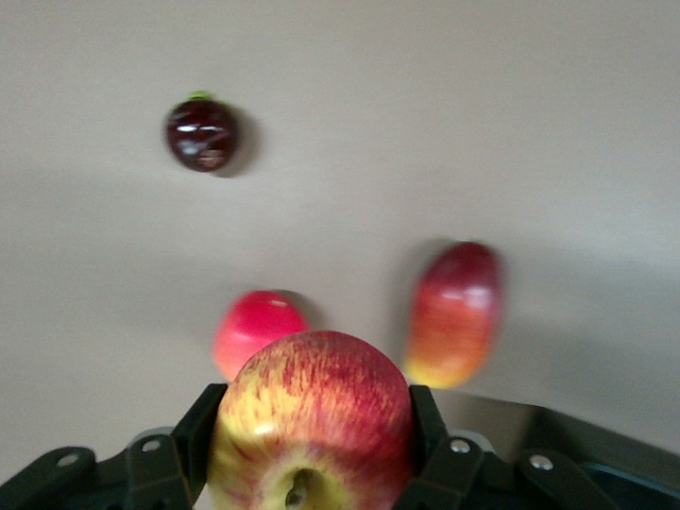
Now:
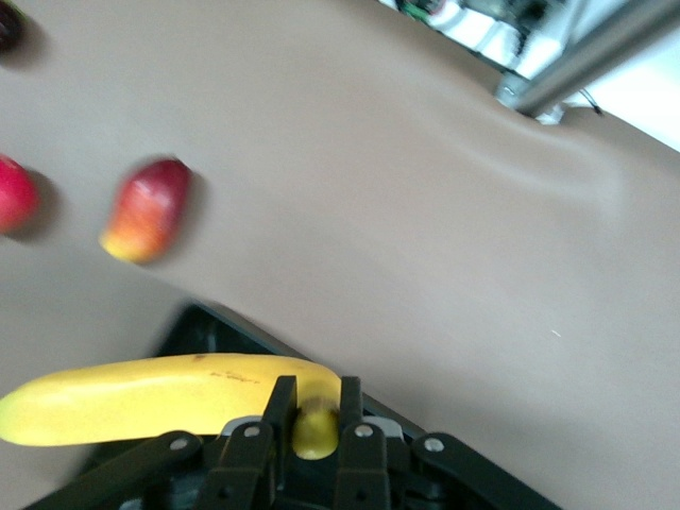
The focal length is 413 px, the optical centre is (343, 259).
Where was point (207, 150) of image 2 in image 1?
[493, 212]
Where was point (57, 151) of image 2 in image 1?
[308, 260]
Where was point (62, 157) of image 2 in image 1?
[315, 266]
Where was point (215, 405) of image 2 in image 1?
out of view
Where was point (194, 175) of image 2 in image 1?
[483, 249]
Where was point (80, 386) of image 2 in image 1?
out of view
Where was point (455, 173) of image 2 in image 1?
out of view
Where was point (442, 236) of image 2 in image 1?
out of view
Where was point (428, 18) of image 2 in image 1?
out of view
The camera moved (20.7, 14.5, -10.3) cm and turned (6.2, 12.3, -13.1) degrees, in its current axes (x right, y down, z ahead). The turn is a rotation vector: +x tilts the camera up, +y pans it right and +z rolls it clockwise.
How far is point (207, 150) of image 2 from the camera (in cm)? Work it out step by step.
In image 1: (493, 212)
Lens distortion: small
Corrected for the turn = (493, 212) rotated by (-6.2, -12.3, 13.1) degrees = (400, 281)
Disparity in x = 400 - 207 = 193 px
Pixels from centre = 400 - 343 = 57 px
Depth = (focal length * move right - pixels from centre * move ahead) / disparity = (413 * 20.7 - 57 * (-10.3)) / 193 = (8549.1 - (-587.1)) / 193 = 9136.2 / 193 = 47.3 cm
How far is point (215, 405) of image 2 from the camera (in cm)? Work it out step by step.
In image 1: out of view, so can't triangulate
Estimated depth ~ 16.0 cm
